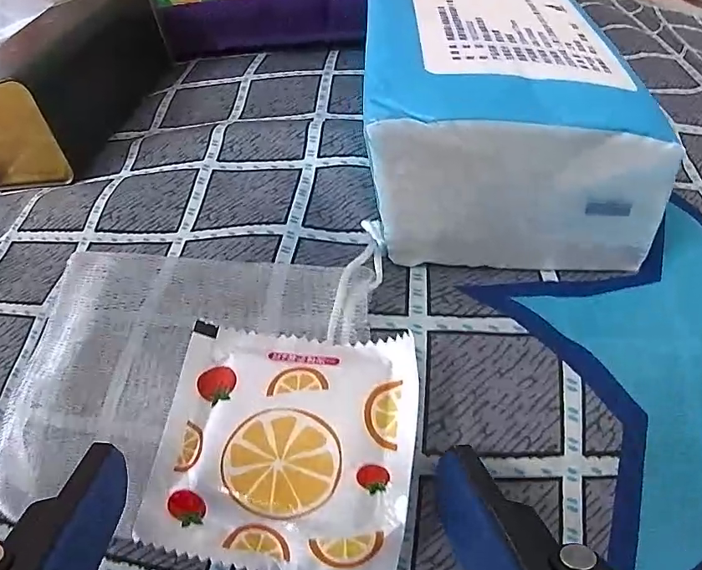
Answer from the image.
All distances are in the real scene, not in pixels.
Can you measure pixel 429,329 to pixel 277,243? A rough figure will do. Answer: About 6 centimetres.
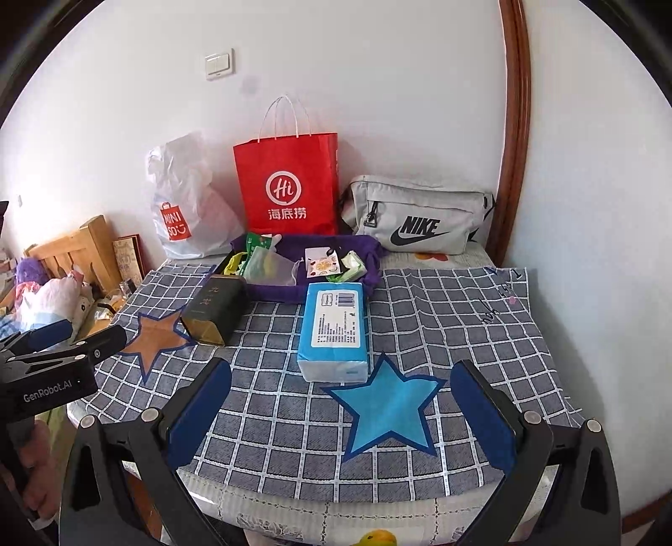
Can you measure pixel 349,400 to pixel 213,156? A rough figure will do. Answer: About 71 centimetres.
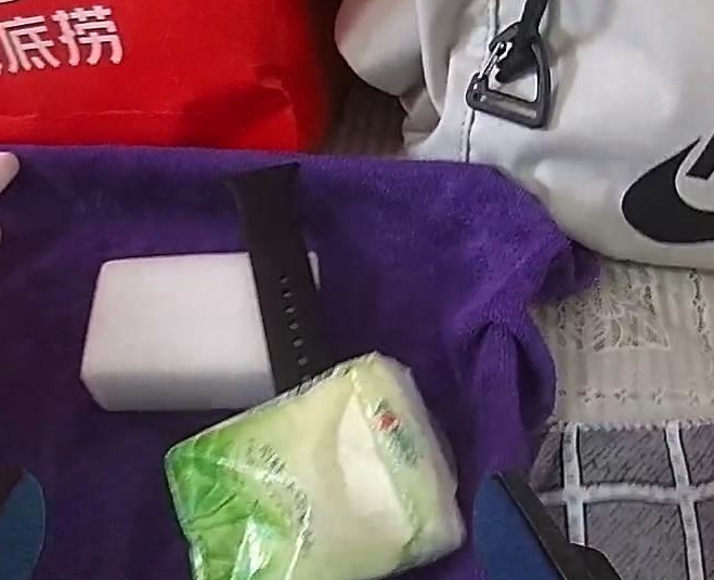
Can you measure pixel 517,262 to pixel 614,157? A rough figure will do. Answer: About 6 centimetres.
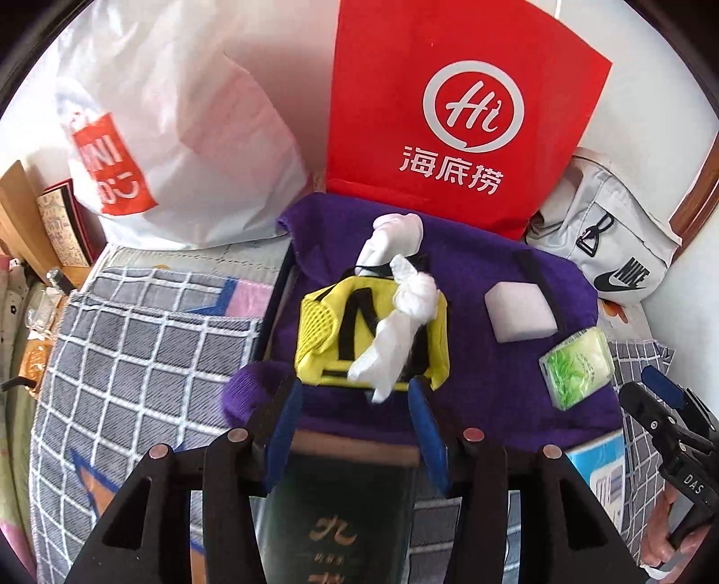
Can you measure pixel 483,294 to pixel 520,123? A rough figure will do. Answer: About 17 centimetres.
